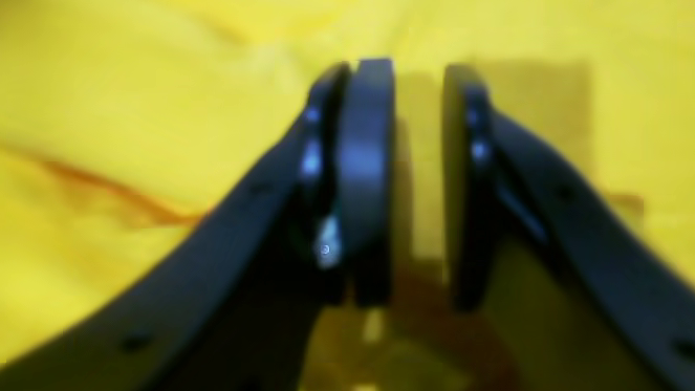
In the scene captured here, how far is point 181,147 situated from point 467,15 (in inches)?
3.56

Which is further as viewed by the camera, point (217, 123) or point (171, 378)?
point (217, 123)

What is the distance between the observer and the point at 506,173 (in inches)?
3.41

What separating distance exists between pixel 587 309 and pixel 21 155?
6.06 inches

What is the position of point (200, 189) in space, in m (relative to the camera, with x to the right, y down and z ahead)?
(-0.038, -0.002, 0.159)

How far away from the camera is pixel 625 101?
164 mm

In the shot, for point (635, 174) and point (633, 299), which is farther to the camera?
point (635, 174)

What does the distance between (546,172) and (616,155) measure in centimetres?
9.4

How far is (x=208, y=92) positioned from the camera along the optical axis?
16.3cm

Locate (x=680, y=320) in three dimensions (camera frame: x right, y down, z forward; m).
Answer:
(0.036, 0.013, 0.060)

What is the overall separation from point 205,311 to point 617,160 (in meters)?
0.138

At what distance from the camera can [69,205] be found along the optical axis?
0.164 metres

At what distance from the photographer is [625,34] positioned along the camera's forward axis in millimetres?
165

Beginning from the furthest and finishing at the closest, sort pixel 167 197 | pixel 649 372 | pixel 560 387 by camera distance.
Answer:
pixel 167 197 → pixel 560 387 → pixel 649 372

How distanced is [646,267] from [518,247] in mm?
18

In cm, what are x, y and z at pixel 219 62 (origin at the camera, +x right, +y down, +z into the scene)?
(-3.6, -3.8, 16.4)

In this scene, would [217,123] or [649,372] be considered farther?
[217,123]

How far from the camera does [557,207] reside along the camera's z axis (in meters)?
0.077

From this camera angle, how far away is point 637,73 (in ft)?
0.537

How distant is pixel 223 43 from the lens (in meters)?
0.164

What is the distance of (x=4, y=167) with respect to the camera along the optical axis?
0.541ft

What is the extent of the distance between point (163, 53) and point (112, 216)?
0.046 meters

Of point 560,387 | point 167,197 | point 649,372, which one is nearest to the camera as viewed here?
point 649,372
